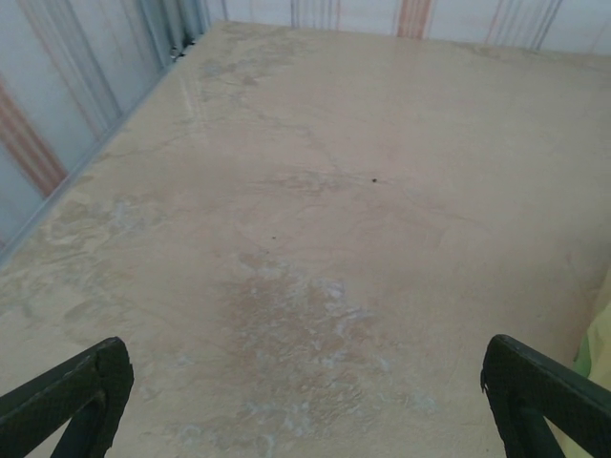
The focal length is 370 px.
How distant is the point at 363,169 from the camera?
300 mm

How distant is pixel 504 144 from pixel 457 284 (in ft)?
0.505

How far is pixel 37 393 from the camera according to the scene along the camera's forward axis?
6.7cm

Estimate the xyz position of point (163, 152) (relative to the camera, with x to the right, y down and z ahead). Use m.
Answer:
(-0.118, -0.064, 0.318)

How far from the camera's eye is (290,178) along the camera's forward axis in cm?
29.4

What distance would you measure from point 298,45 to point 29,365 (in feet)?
1.289

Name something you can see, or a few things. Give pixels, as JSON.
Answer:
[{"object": "bag", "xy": [602, 339]}]

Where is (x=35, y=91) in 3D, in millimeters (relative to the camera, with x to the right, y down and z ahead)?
(-231, -118, 320)

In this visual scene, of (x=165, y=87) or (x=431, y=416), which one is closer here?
(x=431, y=416)

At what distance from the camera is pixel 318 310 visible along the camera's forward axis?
0.225m

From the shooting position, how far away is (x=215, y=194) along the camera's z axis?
0.286m

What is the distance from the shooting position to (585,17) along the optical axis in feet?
1.250

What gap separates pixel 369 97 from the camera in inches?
14.19

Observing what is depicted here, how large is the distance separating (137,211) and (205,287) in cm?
8.9

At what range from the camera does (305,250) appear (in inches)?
9.92

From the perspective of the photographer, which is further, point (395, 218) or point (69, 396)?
point (395, 218)

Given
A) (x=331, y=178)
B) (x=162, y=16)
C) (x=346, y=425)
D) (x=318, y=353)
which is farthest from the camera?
(x=162, y=16)

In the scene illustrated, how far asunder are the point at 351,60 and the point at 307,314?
0.300 metres
